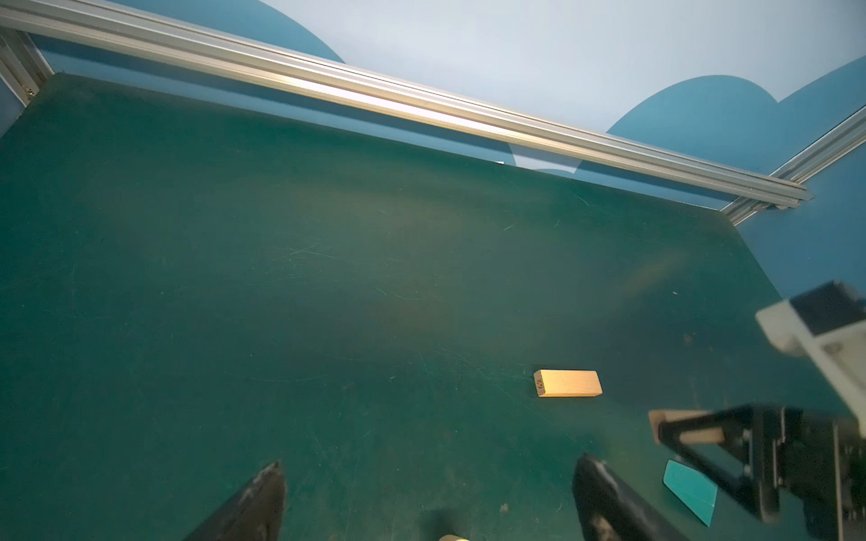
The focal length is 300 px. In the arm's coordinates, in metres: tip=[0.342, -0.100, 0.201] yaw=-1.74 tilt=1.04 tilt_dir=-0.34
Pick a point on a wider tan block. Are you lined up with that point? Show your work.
Wider tan block: at (555, 382)
Going straight down, the gripper lands at: (361, 484)
Offset right in the picture: about 0.196 m
Offset up in the picture: about 0.088 m
Picture right, in the arm's axes = (cos(yaw), sin(yaw)) = (cos(-1.74), sin(-1.74)) = (-0.168, -0.986)
Picture up, in the arm's axes = (-sin(yaw), cos(yaw)) = (0.986, -0.168)
Move = offset right * picture right + offset up * picture up = 0.196 * (-0.168, -0.986) + 0.088 * (0.986, -0.168) = (0.054, -0.208) m
New position = tip + move = (0.342, -0.100) + (0.054, -0.208) = (0.396, -0.308) m
Distance to move = sqrt(0.054^2 + (-0.208)^2) = 0.215 m
Lined up (within 0.02 m)? 0.215 >= 0.02, so no
